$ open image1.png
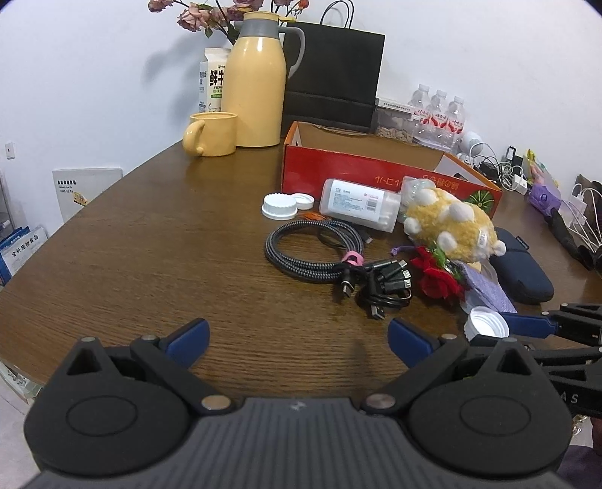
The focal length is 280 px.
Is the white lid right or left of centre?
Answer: right
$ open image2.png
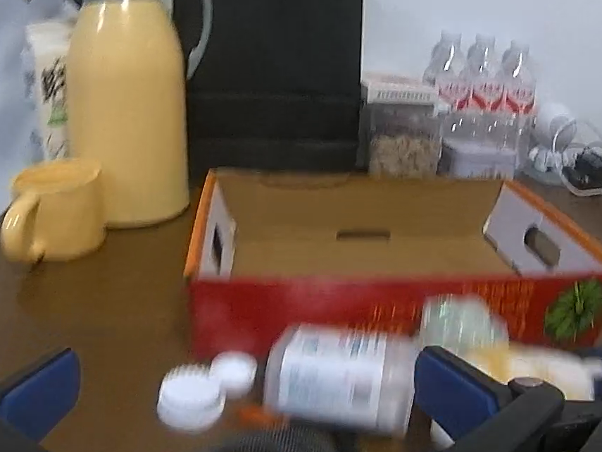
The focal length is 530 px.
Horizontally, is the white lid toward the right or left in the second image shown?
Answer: left
